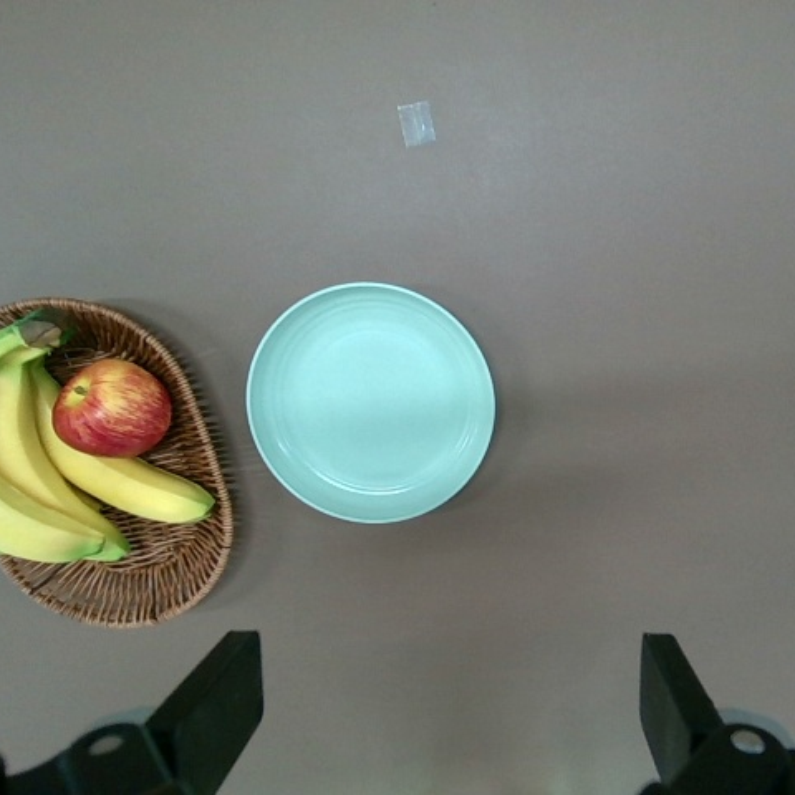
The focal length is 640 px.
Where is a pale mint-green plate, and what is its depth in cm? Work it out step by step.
Location: (371, 401)
Opposite edges: (282, 315), (458, 490)
Apparent span = √((458 - 282)² + (490 - 315)²) = 248 px
Real span ≈ 19.8 cm
Depth = focal length · real span / apparent span = 640 · 19.8 / 248 = 51.1 cm
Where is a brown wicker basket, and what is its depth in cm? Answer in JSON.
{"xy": [141, 590], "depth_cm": 55.2}
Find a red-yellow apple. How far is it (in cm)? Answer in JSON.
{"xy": [111, 408], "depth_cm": 45.9}
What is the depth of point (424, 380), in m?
0.530
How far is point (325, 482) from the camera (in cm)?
54.1
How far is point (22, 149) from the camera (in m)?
0.490
